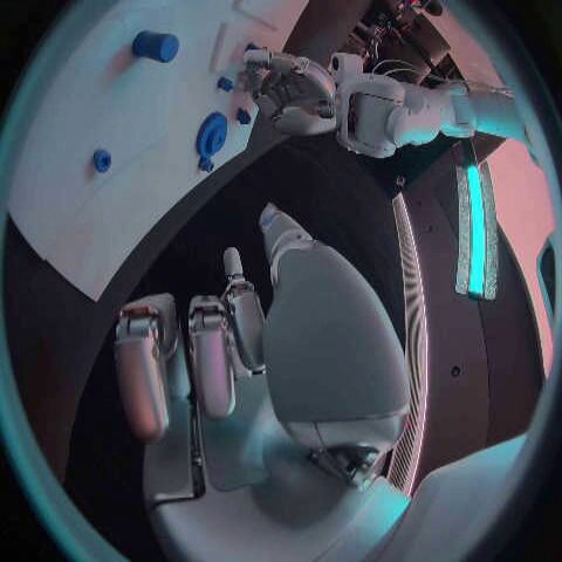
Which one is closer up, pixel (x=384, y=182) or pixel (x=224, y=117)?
pixel (x=224, y=117)
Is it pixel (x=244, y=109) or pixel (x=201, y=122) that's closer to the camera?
pixel (x=201, y=122)
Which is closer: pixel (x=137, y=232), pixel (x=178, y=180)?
pixel (x=137, y=232)
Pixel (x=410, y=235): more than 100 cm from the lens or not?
yes
